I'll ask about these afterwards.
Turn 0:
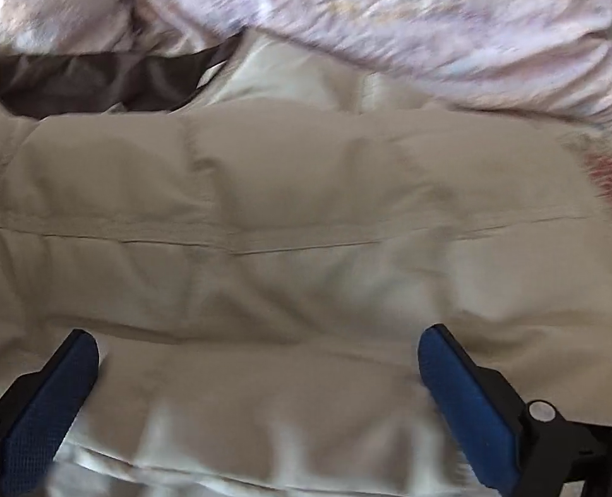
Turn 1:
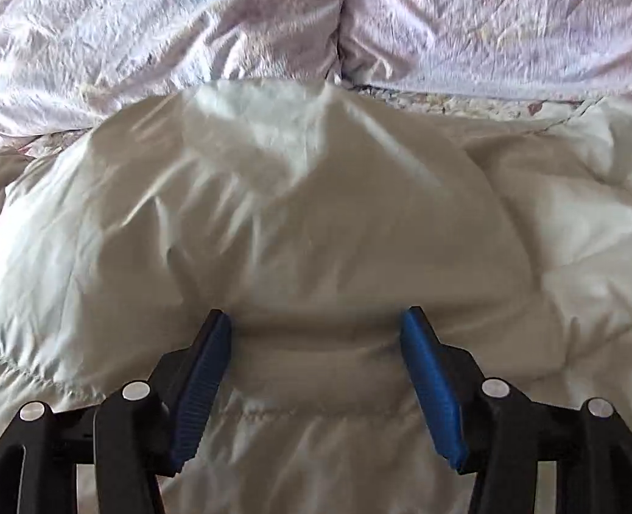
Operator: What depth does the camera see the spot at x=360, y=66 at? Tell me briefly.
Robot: Estimated at 35.6 centimetres.
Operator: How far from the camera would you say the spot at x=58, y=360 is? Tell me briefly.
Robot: That's 10.6 centimetres.
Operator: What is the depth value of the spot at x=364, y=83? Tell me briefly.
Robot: I'd say 36.3 centimetres.
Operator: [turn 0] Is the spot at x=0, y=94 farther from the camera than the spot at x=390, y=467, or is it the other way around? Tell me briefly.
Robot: The spot at x=0, y=94 is further away.
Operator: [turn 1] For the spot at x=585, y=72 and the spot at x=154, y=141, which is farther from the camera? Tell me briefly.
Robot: The spot at x=585, y=72, it's more distant.
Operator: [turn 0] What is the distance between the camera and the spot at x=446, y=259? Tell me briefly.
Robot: Roughly 12.8 centimetres from the viewpoint.
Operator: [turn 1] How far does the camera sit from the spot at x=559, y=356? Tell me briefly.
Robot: 10.6 centimetres, roughly.
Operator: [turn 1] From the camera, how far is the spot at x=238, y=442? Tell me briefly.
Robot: Around 10.4 centimetres.
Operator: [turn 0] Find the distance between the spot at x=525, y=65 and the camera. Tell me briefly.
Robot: Roughly 27.1 centimetres from the viewpoint.
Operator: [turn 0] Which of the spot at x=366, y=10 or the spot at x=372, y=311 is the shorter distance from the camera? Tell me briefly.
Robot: The spot at x=372, y=311.
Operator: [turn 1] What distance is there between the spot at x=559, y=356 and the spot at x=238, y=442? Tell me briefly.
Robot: My estimate is 10.9 centimetres.
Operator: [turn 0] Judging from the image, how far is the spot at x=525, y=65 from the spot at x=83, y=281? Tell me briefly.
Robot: Roughly 35.2 centimetres in a straight line.
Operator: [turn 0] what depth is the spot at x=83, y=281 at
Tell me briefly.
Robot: 11.4 centimetres or so.
